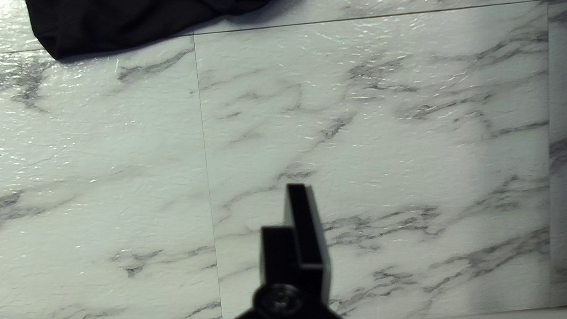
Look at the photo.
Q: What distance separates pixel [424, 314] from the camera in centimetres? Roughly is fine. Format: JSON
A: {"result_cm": 50}
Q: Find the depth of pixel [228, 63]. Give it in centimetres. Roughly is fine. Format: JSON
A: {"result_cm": 46}
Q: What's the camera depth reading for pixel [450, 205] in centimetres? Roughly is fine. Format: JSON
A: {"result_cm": 49}
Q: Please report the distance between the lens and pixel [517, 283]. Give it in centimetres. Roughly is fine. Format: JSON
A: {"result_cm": 51}
